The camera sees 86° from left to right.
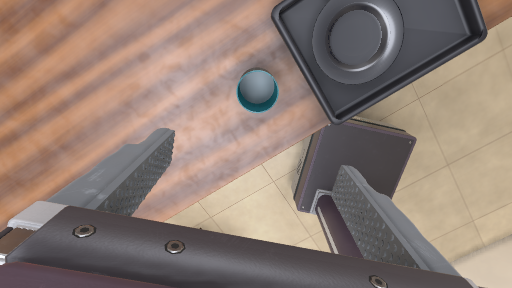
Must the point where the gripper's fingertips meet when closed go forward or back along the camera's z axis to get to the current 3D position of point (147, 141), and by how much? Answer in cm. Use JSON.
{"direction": "back", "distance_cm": 3.7}

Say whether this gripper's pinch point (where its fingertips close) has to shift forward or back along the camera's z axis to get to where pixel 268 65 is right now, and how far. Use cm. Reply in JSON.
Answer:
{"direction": "forward", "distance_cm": 33.3}

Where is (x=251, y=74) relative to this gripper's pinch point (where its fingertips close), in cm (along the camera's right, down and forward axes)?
(-0.9, -14.4, 33.5)

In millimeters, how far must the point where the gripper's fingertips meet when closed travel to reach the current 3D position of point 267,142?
383

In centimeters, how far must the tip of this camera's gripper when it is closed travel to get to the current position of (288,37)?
34.9

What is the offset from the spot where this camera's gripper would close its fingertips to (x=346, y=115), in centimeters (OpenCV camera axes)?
(16.9, -6.7, 33.1)

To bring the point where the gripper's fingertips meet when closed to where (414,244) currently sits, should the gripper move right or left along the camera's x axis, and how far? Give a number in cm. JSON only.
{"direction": "right", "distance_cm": 6.2}

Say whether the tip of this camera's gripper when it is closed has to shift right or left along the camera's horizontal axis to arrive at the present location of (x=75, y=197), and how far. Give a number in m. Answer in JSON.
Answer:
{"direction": "left", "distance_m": 0.059}

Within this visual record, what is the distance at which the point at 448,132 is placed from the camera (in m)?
1.36

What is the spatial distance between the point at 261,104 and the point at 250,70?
3.07 inches

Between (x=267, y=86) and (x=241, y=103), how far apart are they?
9.0cm

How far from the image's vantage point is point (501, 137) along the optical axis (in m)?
1.37

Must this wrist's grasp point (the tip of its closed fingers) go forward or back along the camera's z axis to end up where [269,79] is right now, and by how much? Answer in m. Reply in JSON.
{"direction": "forward", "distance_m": 0.338}

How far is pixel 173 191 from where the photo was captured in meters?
0.60

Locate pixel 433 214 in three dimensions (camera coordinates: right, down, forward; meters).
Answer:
(0.967, 0.384, 1.507)

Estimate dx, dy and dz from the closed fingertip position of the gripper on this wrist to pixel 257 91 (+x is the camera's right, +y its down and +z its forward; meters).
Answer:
(0.003, -0.114, 0.345)

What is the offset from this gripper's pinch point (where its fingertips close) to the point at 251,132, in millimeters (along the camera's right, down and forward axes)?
(-9, -37, 375)

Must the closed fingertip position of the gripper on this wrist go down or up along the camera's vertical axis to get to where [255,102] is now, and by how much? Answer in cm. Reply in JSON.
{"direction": "up", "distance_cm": 9.4}

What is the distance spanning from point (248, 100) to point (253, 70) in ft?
0.32

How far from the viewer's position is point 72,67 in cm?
51.7
